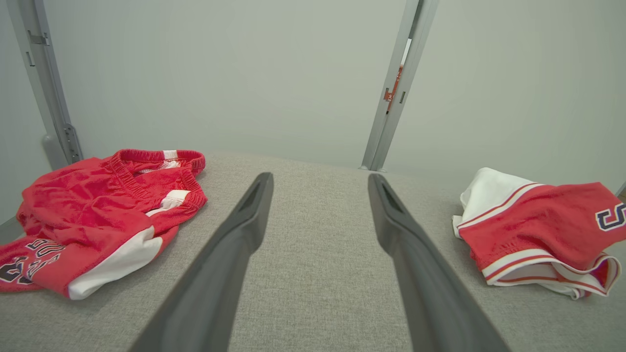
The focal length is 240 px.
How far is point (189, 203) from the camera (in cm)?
28.0
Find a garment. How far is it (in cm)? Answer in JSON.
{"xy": [538, 229], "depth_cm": 25.9}
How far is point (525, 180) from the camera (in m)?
0.31
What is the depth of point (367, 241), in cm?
29.8
